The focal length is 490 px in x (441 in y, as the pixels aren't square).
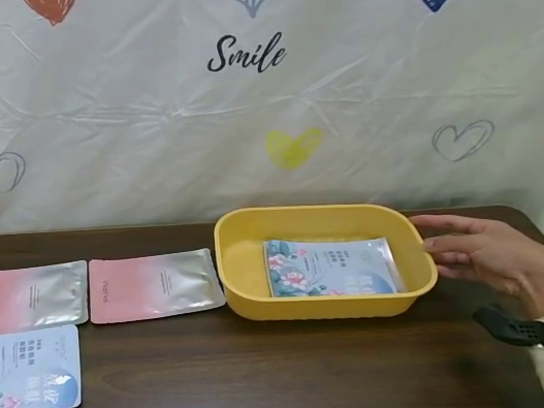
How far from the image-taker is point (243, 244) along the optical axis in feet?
2.128

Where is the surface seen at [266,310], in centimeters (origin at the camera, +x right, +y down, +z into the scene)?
(-0.6, 13.6, 56.1)

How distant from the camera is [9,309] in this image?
1.758 ft

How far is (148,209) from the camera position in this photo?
2.245 ft

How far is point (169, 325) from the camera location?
55.4 centimetres

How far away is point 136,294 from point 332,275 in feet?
0.806

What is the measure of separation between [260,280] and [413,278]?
0.596 feet

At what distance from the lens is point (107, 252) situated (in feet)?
2.202

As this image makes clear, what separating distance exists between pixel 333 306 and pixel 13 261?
416 millimetres

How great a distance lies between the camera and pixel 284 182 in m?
0.718

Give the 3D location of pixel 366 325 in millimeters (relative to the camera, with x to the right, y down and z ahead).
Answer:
(112, 161, 598)

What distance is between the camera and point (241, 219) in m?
0.640

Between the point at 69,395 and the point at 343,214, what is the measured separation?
418 mm

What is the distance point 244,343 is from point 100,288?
0.639ft

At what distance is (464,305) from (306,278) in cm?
19.7

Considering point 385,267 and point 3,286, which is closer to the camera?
point 3,286

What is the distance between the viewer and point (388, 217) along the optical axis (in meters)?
0.665

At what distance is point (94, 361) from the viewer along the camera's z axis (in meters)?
0.499

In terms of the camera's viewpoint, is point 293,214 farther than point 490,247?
Yes

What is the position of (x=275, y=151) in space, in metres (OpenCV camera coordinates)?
(0.003, -0.076, 0.668)
